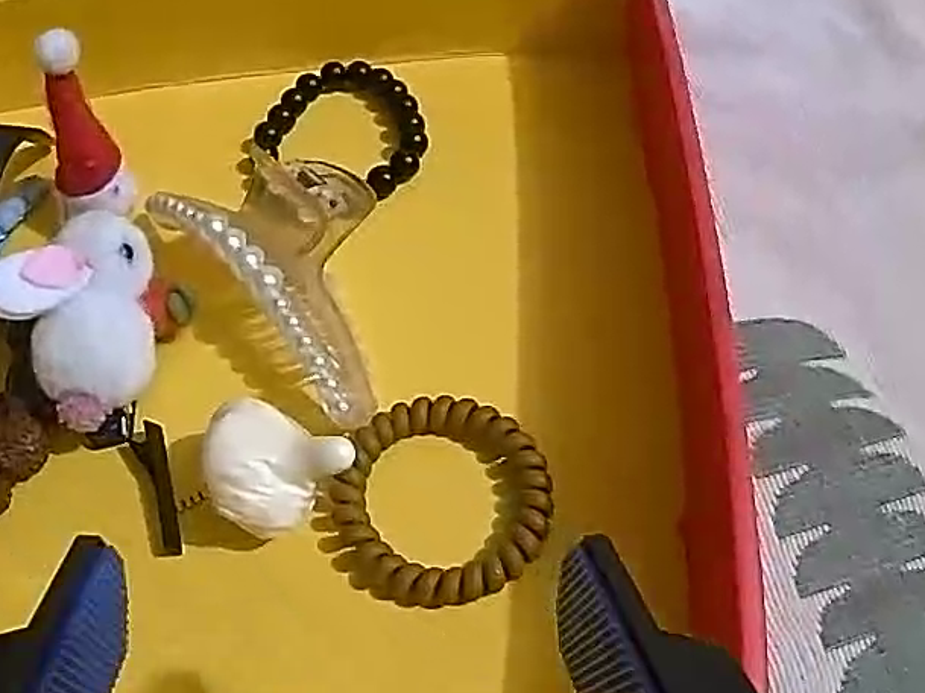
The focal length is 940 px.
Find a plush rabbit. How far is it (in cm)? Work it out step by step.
Pixel: (87, 281)
Endpoints: (44, 247), (145, 388)
Span in pixels = sqrt((145 - 44)^2 + (388 - 247)^2) = 173 px
True span: about 4.7 cm
Depth = focal length * true span / span in pixels = 940 * 4.7 / 173 = 25.5 cm
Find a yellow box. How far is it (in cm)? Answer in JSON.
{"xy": [524, 281], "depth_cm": 27.1}
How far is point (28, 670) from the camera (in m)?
0.09
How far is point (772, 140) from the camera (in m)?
0.29
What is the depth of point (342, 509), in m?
0.23
